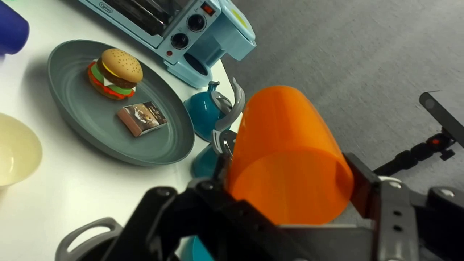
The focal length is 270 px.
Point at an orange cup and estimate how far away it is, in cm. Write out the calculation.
Pixel: (286, 123)
Opposite edges: (235, 143), (352, 173)
Size in pixels = sqrt((352 - 235)**2 + (173 - 143)**2) = 121 px
True size ~ 6.9 cm
Depth = focal length * true size / size in pixels = 270 * 6.9 / 121 = 15.4 cm
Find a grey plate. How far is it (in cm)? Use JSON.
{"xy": [159, 149], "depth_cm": 43.5}
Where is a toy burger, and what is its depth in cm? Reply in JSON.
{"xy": [116, 74], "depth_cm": 40.0}
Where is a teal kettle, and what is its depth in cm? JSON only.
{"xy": [205, 114], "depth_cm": 57.3}
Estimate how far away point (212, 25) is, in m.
0.602
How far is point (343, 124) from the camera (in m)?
1.091
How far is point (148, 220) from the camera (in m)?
0.096
